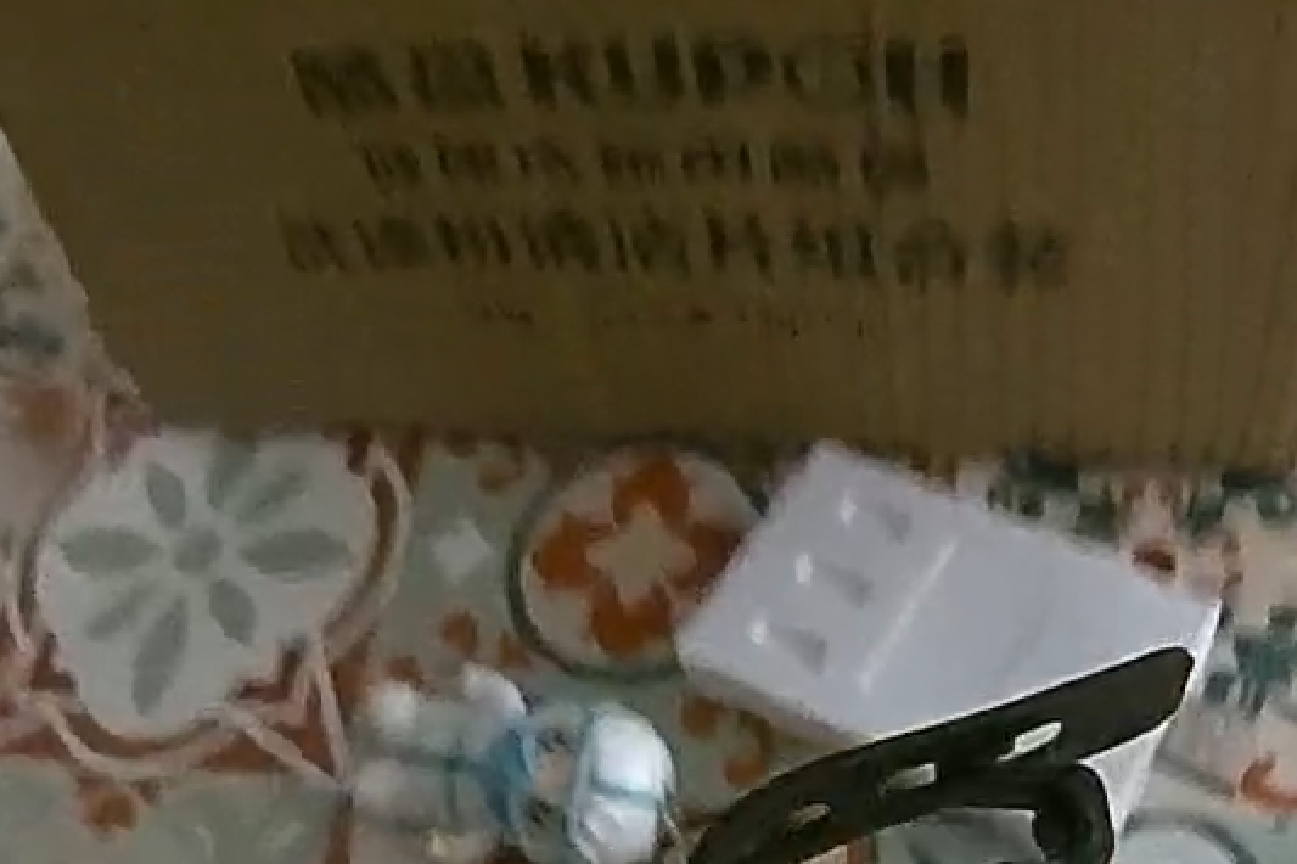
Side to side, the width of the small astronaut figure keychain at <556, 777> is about 22 mm.
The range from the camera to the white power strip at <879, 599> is 241 mm.
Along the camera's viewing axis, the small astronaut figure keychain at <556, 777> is 218 mm out.
